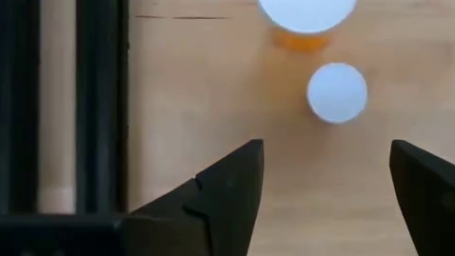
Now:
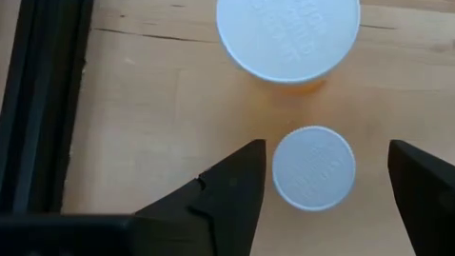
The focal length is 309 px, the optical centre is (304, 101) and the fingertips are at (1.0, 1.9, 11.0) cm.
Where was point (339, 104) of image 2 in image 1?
[342, 57]
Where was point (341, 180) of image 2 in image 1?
[358, 98]
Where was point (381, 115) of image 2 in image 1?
[377, 62]
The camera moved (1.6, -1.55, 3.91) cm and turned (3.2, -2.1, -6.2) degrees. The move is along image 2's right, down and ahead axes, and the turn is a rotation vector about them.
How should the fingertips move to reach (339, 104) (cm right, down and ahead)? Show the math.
Same point in image 1: (342, 57)
Lens distortion: small
Corrected for the turn = (342, 57) rotated by (-3.2, 2.1, 6.2) degrees = (357, 79)
Shift in y = 79 - 104 = -25 px
Pixels from centre = 79 - 101 = -22 px
Depth = (focal length * move down - pixels from centre * move ahead) / shift = (309 * (-1.55) - (-22) * 3.91) / (-25) = (-478.95 - (-86.02)) / (-25) = -392.93 / (-25) = 15.7 cm
Right of the camera = (x - centre x) * depth / focal length = (339 - 304) * 15.7 / 309 = 1.8 cm
Down from the camera = (y - centre y) * depth / focal length = (104 - 101) * 15.7 / 309 = 0.2 cm
From the fingertips = (right, down, depth) - fingertips = (1.8, 0.2, 15.7) - (1.0, 1.9, 11.0) = (0.8, -1.7, 4.7) cm
Between the fingers? no
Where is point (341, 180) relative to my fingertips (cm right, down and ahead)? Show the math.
Same point in image 1: (358, 98)
Lens distortion: small
Corrected for the turn = (358, 98) rotated by (-3.2, 2.1, 6.2) degrees = (369, 122)
Shift in y = 122 - 180 = -58 px
Pixels from centre = 122 - 101 = 21 px
Depth = (focal length * move down - pixels from centre * move ahead) / shift = (309 * (-1.55) - 21 * 3.91) / (-58) = (-478.95 - 82.11) / (-58) = -561.06 / (-58) = 9.7 cm
Right of the camera = (x - centre x) * depth / focal length = (341 - 304) * 9.7 / 309 = 1.2 cm
Down from the camera = (y - centre y) * depth / focal length = (180 - 101) * 9.7 / 309 = 2.5 cm
From the fingertips = (right, down, depth) - fingertips = (1.2, 2.5, 9.7) - (1.0, 1.9, 11.0) = (0.2, 0.6, -1.3) cm
Between the fingers? yes
